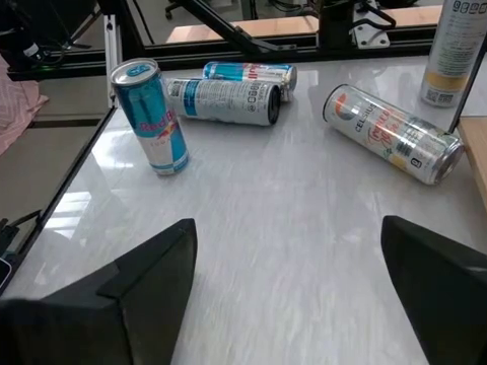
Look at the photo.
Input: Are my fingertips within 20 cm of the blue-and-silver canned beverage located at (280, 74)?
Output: No
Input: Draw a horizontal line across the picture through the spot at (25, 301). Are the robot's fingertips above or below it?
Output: Above
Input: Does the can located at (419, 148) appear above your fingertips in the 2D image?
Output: Yes
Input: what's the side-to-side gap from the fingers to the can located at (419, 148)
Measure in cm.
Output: Right: 15.5 cm
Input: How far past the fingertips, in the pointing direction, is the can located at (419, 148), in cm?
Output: 22.9 cm
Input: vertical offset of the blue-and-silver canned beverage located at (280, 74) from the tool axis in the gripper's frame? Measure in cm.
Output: Up: 3.3 cm
